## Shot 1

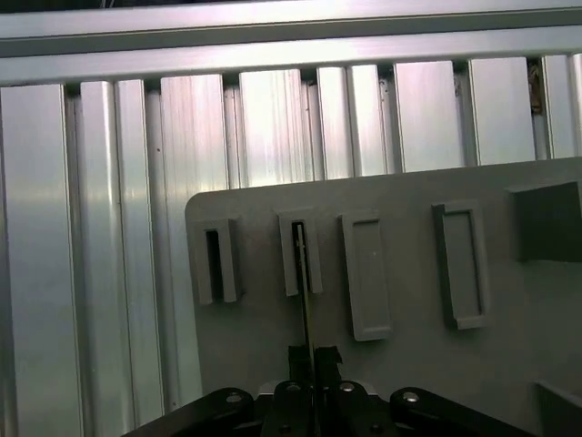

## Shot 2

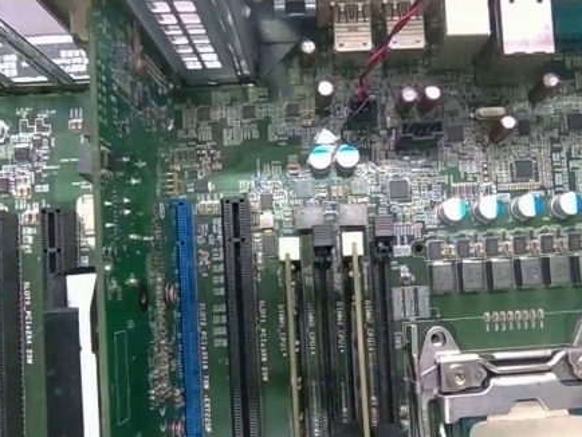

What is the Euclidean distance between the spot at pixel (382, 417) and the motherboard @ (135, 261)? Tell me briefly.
Roughly 98 mm in a straight line.
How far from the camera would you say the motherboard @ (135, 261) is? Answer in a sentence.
I'd say 139 mm.
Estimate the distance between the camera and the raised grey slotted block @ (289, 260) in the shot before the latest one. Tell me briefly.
About 162 mm from the camera.
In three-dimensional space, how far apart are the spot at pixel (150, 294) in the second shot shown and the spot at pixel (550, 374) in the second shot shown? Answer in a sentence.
I get 134 mm.
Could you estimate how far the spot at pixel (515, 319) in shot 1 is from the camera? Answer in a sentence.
It's roughly 174 mm from the lens.
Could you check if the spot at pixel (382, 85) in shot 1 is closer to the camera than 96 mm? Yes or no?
No
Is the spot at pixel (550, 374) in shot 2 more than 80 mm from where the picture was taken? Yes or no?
Yes
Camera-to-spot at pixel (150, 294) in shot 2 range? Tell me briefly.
148 mm or so.
